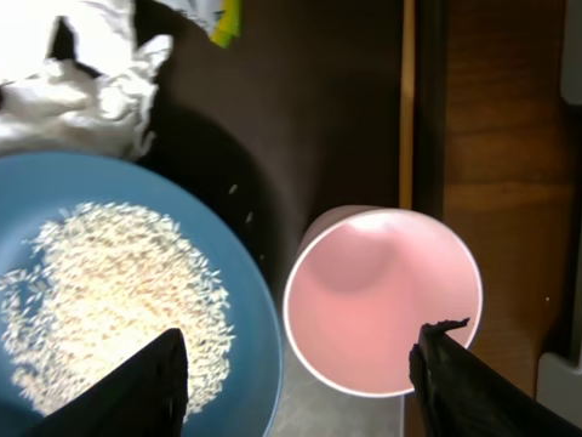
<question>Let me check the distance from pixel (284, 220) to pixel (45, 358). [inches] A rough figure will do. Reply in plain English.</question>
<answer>7 inches</answer>
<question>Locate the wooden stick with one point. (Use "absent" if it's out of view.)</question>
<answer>(406, 98)</answer>
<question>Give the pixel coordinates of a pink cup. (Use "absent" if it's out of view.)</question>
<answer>(381, 301)</answer>
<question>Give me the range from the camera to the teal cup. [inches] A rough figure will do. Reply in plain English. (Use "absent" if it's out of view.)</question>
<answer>absent</answer>
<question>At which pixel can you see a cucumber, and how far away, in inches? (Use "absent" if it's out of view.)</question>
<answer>absent</answer>
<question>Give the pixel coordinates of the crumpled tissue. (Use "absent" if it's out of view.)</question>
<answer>(30, 90)</answer>
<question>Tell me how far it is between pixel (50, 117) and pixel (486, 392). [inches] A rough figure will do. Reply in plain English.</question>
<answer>My estimate is 8 inches.</answer>
